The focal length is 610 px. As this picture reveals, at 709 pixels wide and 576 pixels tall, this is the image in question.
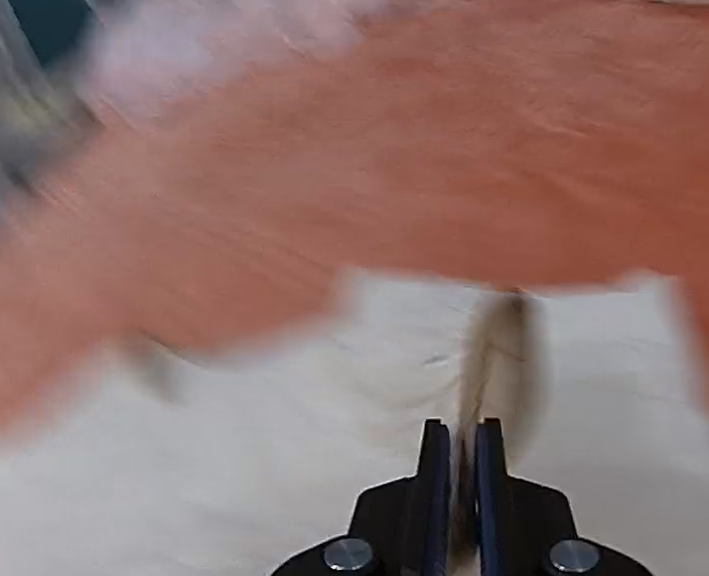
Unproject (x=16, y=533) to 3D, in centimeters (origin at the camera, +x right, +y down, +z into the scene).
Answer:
(-24.6, 16.9, 36.1)

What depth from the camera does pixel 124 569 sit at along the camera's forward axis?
29.8cm

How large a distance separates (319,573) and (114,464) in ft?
1.135

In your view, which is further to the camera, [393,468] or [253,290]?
[253,290]

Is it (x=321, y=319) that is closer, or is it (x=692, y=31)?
(x=321, y=319)

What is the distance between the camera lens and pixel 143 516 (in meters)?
0.327

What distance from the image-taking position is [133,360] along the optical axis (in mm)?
454

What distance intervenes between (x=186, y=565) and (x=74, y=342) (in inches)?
14.56

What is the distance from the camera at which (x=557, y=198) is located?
1.484 feet

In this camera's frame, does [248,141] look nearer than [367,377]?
No

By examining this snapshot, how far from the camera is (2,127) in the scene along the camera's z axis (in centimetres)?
171.7

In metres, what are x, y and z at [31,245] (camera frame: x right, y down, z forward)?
(-0.530, -0.065, 0.895)

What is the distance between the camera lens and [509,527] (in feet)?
0.295

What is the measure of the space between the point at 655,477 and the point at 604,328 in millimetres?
91

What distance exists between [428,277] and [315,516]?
0.211 meters

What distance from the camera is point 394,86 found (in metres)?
0.786

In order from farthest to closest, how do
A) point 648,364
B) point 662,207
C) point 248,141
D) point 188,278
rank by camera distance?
point 248,141 > point 188,278 > point 662,207 > point 648,364

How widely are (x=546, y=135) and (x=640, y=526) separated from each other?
414mm

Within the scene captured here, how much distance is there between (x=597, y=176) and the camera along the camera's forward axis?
1.494ft

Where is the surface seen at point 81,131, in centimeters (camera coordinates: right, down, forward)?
(-81.7, -44.5, 163.8)

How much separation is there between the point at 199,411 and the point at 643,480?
284 mm

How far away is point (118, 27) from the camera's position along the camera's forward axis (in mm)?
1338

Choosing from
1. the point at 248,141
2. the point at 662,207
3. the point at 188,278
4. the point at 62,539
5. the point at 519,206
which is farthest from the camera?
the point at 248,141
